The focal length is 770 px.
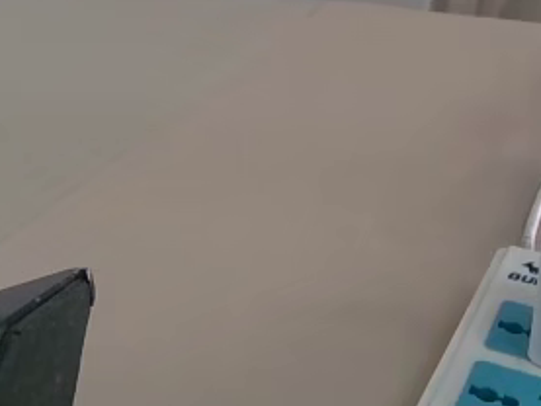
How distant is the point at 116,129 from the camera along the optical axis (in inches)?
20.65

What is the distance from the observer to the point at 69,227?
411mm

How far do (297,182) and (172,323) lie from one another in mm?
148

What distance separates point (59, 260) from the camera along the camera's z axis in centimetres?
38.2

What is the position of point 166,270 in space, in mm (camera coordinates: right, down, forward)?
(-50, 33, 373)

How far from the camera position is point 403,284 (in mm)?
364

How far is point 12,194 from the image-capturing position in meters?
0.442

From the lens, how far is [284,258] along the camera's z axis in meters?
0.384

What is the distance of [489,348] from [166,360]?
0.130 meters

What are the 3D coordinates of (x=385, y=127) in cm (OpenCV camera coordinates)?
(7.9, -5.2, 53.2)

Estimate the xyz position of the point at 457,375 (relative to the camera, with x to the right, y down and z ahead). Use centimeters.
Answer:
(6.3, 5.8, 25.5)

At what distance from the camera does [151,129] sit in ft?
1.721

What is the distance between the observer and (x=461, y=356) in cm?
26.5

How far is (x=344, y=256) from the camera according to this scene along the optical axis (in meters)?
0.386

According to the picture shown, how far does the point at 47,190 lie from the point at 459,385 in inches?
11.11
